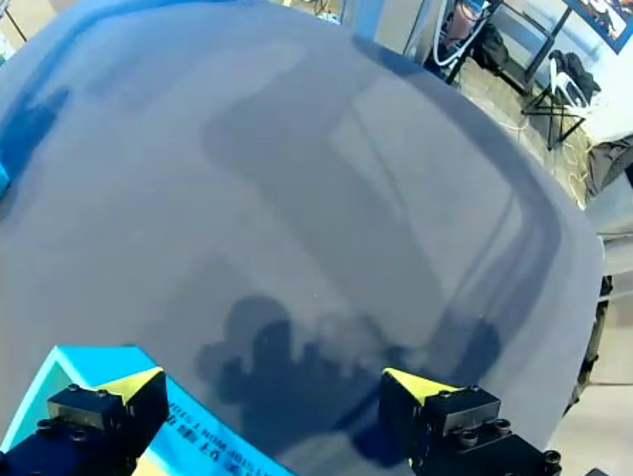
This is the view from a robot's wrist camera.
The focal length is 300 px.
Along the camera's viewing axis, point [486, 236] is 15.0 in out.
The z-distance from the camera to point [222, 392] is 10.9 in.
The depth at point [98, 97] is 15.2 in.
Seen from the camera, point [227, 118] lies at a depth of 15.3 in.
Seen from the camera, point [517, 201] lies at a depth of 16.2 in.
The estimated depth of point [315, 229] from the camera is 13.7 in.
The distance from the camera to point [47, 225] is 12.0 in.
